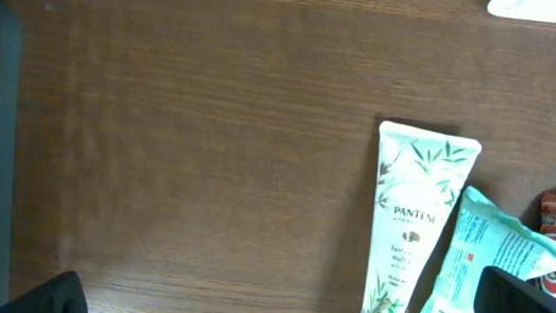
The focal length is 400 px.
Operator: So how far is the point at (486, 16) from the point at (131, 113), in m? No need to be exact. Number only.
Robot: 0.31
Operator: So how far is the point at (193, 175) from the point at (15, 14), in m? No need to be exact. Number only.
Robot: 0.22
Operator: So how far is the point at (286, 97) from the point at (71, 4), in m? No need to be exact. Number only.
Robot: 0.21
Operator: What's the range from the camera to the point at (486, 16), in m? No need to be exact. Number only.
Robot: 0.31
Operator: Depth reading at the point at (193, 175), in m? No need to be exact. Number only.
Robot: 0.34
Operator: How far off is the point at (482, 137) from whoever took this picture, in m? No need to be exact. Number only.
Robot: 0.32
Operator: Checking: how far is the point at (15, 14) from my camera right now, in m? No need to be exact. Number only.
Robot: 0.35
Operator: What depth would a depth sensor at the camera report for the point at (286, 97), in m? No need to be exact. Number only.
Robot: 0.33
